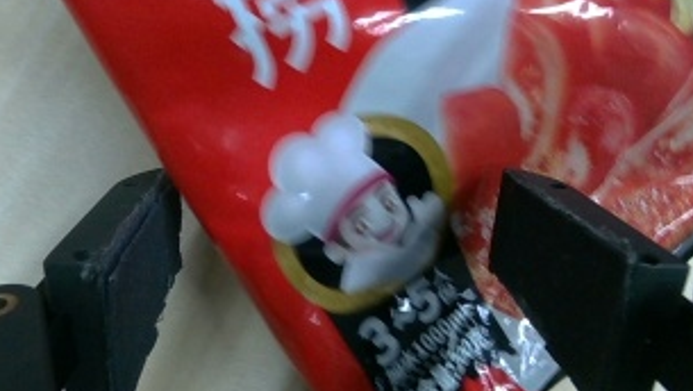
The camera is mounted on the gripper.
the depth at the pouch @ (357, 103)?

8.7cm

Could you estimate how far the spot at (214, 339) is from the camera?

11.9cm

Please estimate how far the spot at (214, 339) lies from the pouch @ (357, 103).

6.9cm

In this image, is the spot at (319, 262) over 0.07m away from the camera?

yes

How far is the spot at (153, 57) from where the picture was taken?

7.5cm

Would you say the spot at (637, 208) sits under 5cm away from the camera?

no

